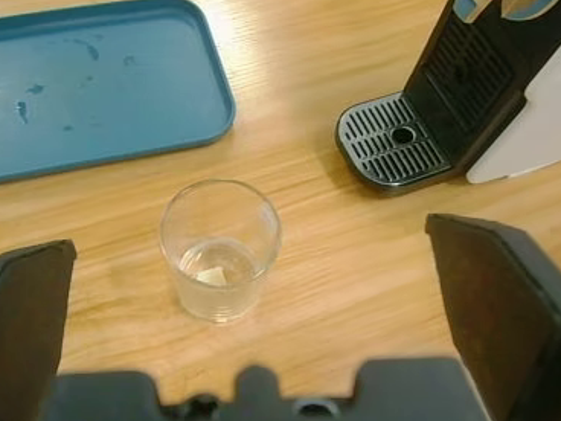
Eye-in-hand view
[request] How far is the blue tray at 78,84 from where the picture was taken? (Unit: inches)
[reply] 15.8
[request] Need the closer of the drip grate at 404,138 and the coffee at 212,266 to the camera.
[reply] coffee
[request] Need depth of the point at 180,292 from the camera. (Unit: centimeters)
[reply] 29.8
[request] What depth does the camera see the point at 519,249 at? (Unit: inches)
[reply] 3.6
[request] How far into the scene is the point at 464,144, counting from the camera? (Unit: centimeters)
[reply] 36.7
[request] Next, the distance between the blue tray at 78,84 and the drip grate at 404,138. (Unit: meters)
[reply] 0.284
